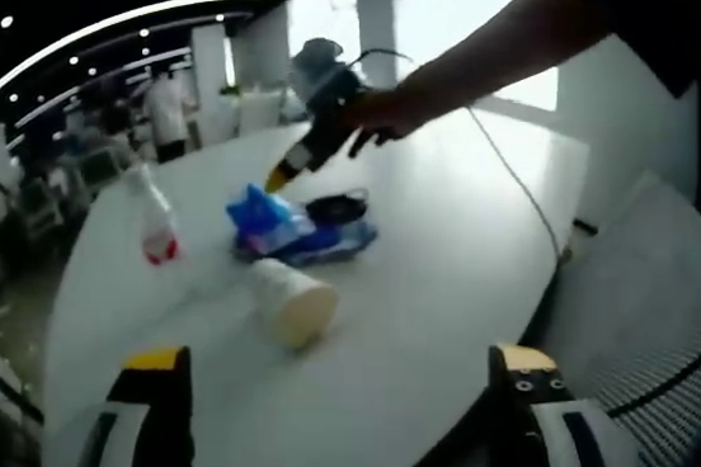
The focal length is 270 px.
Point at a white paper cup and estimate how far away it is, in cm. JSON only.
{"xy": [295, 303], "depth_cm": 22.6}
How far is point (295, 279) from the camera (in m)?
0.246
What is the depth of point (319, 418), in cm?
18.7
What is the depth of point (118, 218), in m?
0.527
